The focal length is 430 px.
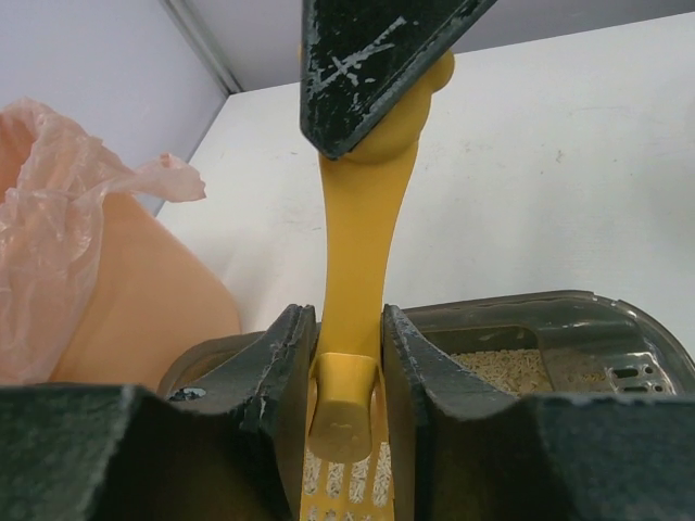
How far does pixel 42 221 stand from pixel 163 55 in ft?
1.766

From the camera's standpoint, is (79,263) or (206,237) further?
(206,237)

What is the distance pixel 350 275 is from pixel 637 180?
0.362 m

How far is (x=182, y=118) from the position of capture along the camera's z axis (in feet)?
2.294

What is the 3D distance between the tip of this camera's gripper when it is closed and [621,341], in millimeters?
173

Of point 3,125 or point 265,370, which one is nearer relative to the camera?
point 265,370

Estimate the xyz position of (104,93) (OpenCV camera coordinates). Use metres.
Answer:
(-0.335, -0.236, 0.581)

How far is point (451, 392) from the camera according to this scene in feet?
0.249

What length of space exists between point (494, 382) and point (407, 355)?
9.14 inches

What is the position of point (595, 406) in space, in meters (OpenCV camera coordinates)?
(0.019, 0.011, 0.032)

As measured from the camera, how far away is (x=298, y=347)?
0.104 m

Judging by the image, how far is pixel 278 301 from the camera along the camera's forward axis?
45.0 centimetres

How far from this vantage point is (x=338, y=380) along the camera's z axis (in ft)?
0.400

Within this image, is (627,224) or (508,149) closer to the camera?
(627,224)

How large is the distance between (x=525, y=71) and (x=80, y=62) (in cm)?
56.2

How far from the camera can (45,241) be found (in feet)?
0.763

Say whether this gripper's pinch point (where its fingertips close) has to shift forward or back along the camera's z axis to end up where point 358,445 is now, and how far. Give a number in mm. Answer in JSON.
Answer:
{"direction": "back", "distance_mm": 21}

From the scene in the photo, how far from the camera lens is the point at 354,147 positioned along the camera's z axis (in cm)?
11.0

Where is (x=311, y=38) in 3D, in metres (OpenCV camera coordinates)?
(-0.009, -0.054, 0.100)

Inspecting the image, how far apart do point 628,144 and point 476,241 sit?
0.169 m

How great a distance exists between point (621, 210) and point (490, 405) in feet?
1.224

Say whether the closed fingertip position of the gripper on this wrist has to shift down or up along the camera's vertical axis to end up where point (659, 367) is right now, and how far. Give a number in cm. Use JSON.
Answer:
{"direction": "down", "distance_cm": 3.6}

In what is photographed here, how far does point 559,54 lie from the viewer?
494mm

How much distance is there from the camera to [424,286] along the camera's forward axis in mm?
394

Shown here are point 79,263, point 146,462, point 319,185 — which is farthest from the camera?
point 319,185

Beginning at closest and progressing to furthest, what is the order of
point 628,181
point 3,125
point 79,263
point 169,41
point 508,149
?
point 79,263, point 3,125, point 628,181, point 508,149, point 169,41

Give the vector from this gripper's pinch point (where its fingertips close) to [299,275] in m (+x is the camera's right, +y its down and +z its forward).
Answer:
(-0.052, -0.007, 0.308)
